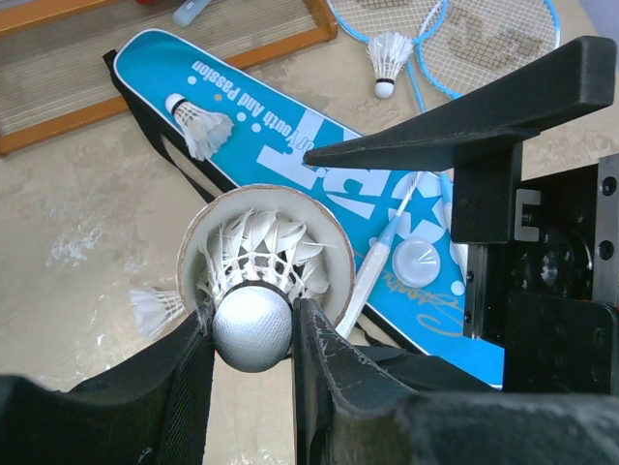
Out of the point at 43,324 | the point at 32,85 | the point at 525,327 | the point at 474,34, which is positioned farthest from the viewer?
the point at 474,34

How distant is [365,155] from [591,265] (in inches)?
3.79

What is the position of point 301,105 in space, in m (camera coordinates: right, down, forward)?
(-0.012, -0.173, 0.568)

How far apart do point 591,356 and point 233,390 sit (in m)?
0.446

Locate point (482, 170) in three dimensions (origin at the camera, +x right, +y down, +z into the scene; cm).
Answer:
(7.7, -2.8, 19.1)

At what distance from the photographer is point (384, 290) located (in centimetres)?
55.2

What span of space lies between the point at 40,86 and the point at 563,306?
2.105 ft

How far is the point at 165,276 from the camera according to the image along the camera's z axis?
0.520 metres

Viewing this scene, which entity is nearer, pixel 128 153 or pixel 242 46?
pixel 128 153

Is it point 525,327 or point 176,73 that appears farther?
point 176,73

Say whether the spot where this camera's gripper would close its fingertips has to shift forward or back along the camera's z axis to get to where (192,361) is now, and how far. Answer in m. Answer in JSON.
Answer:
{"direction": "back", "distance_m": 0.048}

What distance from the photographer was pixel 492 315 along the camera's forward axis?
201 millimetres

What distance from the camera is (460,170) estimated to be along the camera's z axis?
8.17 inches

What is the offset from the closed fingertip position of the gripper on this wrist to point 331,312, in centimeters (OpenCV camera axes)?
(2.5, 0.6, 2.0)

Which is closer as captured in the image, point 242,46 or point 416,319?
point 416,319

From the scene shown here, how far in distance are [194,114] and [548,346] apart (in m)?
0.456

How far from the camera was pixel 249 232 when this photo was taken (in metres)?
0.163

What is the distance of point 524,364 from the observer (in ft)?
0.514

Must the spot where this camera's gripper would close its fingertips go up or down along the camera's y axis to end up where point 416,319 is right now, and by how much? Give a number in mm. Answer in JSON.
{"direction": "down", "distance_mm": 87}

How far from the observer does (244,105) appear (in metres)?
0.549

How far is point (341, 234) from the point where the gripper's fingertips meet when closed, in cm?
4.3

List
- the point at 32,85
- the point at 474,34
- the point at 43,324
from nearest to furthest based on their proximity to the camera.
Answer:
the point at 43,324 < the point at 32,85 < the point at 474,34

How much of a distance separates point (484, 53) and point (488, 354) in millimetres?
445

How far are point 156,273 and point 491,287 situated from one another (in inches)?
16.75

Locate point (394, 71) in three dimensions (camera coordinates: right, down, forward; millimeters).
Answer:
(121, -231, 605)

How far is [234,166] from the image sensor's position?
54.8 cm

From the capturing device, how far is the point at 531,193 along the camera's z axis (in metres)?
0.172
